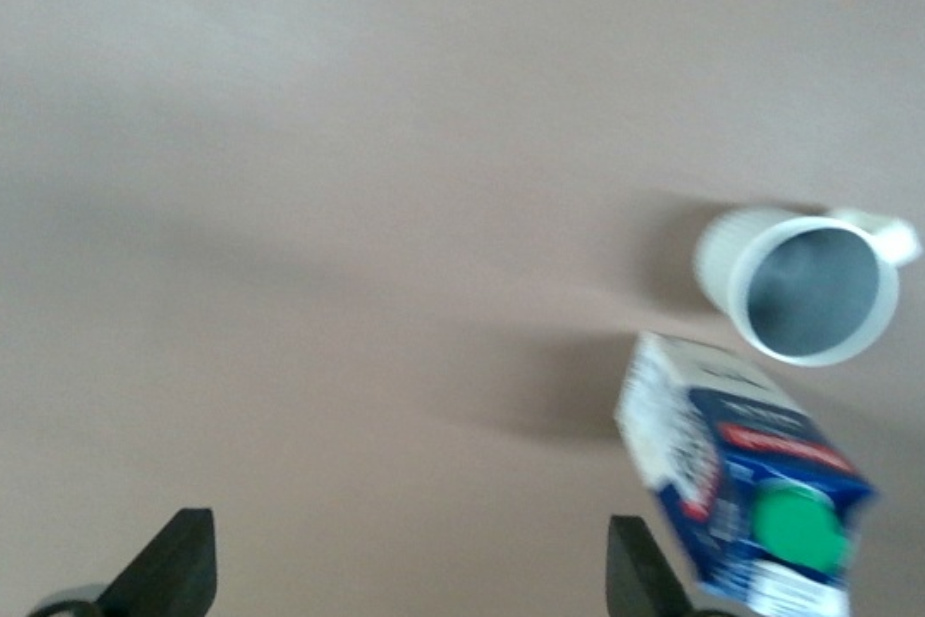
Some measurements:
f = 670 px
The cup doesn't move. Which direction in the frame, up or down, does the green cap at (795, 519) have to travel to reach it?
Up.
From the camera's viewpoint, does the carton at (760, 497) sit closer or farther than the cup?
Closer.
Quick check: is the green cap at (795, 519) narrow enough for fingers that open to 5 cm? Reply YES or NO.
YES.
